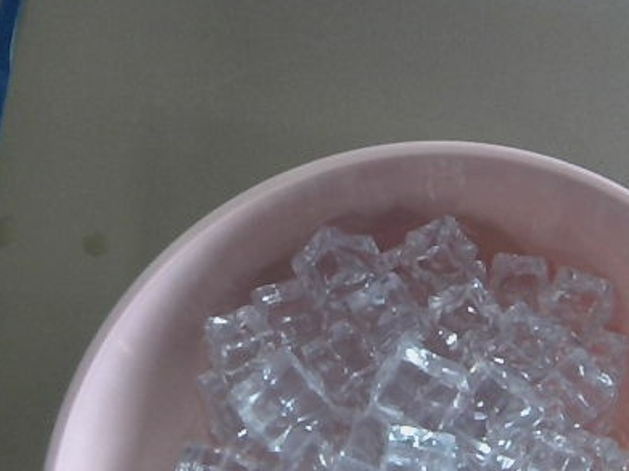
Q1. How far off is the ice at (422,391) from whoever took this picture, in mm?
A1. 240 mm

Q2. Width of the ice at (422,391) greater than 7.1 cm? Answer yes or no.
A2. no

